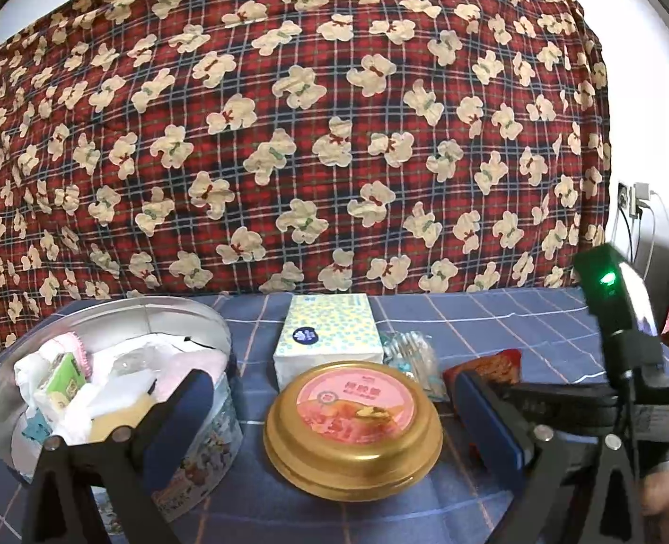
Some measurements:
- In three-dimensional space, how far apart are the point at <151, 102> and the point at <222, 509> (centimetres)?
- 51.5 cm
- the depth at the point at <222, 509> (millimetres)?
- 129 mm
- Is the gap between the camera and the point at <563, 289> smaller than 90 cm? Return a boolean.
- true
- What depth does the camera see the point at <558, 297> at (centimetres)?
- 47.5 cm
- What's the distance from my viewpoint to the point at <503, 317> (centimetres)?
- 40.6 cm
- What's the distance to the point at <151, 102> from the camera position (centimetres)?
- 33.1 cm
